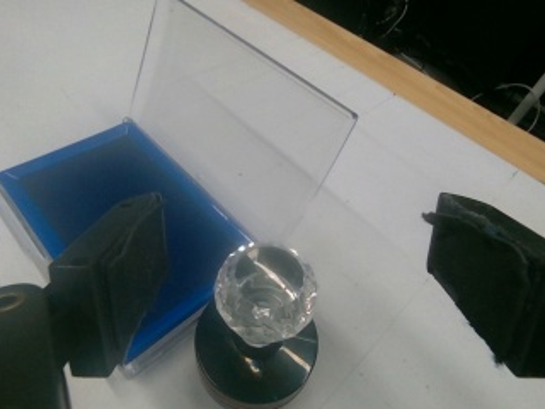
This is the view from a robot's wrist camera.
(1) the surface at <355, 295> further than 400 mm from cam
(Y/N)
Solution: N
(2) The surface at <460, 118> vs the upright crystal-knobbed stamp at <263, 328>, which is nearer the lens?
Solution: the upright crystal-knobbed stamp at <263, 328>
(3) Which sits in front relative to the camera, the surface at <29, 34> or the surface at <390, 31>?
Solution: the surface at <29, 34>
